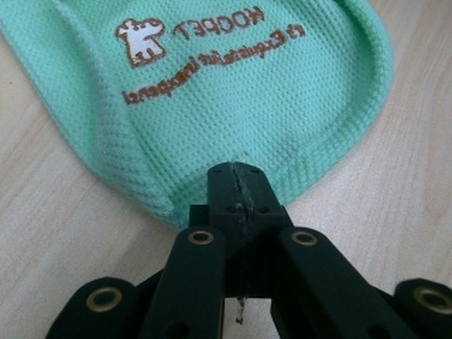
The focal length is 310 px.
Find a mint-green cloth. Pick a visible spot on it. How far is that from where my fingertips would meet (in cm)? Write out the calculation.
Where the fingertips would meet: pixel (232, 189), depth ≈ 11.4 cm
Mint-green cloth: pixel (187, 85), depth ≈ 12.6 cm
Forward = object depth - fingertip depth = 12.6 - 11.4 = 1.2 cm
Right of the fingertips ≈ -1.7 cm
Down from the fingertips ≈ -4.2 cm
Straight-line distance = √(forward² + right² + down²) = √(1.2² + (-1.7)² + (-4.2)²) = 4.7 cm
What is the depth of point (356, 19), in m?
0.143
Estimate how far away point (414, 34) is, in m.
0.154
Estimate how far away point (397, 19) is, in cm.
15.6
